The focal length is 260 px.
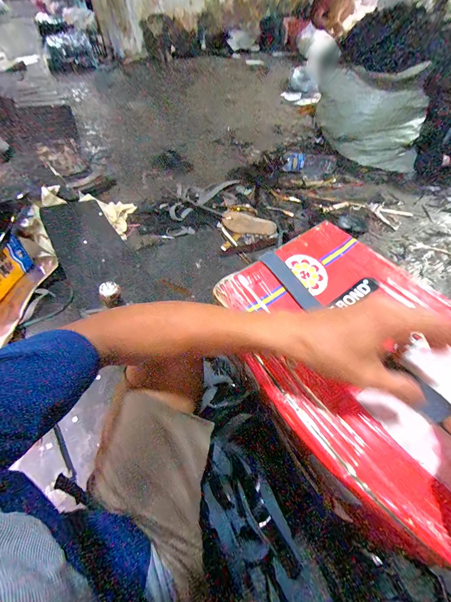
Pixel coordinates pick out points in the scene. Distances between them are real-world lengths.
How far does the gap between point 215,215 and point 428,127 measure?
1.237 meters

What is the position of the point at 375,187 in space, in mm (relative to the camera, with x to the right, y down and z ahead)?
(753, -572, 1327)

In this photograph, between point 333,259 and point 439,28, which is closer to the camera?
point 333,259

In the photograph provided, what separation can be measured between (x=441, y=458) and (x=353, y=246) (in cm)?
27.7

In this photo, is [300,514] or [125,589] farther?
[300,514]

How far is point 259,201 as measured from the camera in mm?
1276

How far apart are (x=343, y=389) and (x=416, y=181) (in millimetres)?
1525

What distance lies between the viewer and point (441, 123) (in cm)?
134.4

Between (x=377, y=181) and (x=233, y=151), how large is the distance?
767 millimetres

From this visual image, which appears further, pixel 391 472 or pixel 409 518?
pixel 391 472

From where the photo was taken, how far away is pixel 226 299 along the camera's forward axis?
1.171 feet

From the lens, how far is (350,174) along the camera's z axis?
1392 mm

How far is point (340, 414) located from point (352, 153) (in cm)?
162.1

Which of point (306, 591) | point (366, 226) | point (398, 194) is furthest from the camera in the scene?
point (398, 194)

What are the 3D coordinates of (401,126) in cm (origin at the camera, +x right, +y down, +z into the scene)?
(93.1, -92.3, 139.7)

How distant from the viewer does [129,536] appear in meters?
0.380

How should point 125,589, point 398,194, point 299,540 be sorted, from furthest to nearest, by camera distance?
point 398,194
point 299,540
point 125,589

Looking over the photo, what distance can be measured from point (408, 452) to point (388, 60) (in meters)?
1.796

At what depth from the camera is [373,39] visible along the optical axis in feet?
4.094

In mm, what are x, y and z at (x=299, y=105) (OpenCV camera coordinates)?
(567, -1489, 2009)

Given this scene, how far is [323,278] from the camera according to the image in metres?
0.381

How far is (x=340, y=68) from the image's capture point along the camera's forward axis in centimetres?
136.3

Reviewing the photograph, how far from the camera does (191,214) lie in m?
1.103
